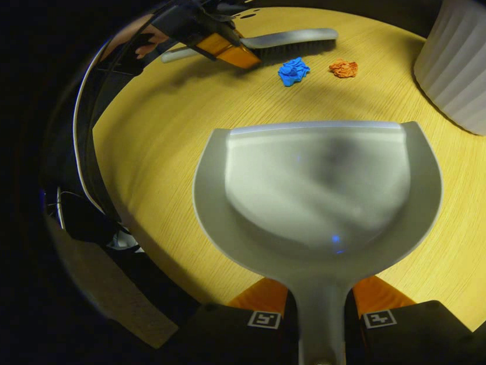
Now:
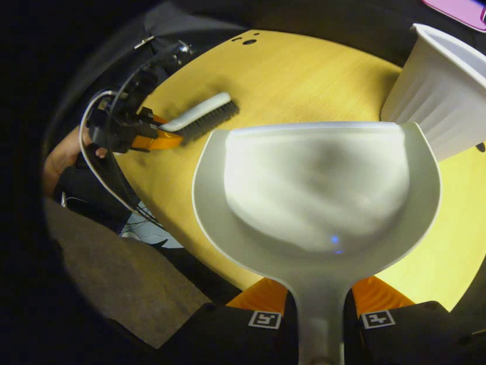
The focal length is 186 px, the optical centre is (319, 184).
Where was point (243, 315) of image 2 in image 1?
on the gripper
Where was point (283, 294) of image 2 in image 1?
on the gripper
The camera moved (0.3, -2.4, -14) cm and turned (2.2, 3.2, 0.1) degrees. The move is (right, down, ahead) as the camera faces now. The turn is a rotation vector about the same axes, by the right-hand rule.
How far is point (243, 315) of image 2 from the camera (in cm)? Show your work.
Same point in image 1: it moves with the camera, so can't triangulate
Estimated depth ~ 6.3 cm
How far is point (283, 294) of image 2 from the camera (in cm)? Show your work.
Same point in image 1: it moves with the camera, so can't triangulate
Estimated depth ~ 9.5 cm
